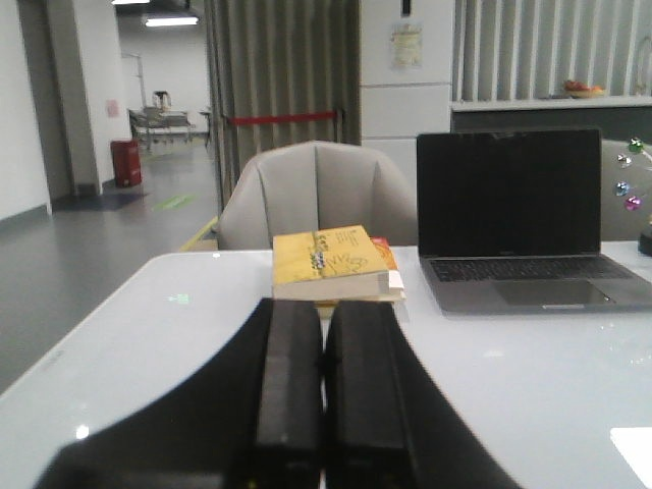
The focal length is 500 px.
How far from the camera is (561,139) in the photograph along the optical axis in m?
0.818

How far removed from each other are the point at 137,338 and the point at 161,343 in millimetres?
37

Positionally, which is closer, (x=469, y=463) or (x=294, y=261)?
(x=469, y=463)

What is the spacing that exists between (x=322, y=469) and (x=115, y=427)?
3.4 cm

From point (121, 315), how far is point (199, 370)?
65.1 cm

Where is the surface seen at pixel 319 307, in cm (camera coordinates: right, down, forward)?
(-1.0, 10.8, 63.4)

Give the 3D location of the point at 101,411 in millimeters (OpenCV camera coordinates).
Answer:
(-211, 177, 471)

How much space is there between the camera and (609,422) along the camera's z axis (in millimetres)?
433

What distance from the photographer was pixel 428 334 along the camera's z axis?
1.949 ft

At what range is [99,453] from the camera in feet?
0.203

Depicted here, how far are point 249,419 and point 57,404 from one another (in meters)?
0.502

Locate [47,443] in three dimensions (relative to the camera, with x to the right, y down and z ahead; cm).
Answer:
(-23.8, 18.9, 42.9)

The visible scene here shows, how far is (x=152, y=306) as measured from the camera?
703 millimetres

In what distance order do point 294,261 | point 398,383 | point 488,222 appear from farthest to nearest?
point 488,222, point 294,261, point 398,383

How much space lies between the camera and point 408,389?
3.30 inches

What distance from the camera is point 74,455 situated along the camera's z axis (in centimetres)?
6.2

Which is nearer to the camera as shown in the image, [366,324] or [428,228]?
[366,324]

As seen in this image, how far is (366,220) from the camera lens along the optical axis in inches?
47.10

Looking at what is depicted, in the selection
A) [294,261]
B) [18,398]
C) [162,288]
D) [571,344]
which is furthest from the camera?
[162,288]

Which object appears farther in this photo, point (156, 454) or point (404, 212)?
point (404, 212)

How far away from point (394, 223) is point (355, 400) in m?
1.078

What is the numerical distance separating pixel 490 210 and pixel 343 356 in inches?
30.94

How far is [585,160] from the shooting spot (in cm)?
82.1
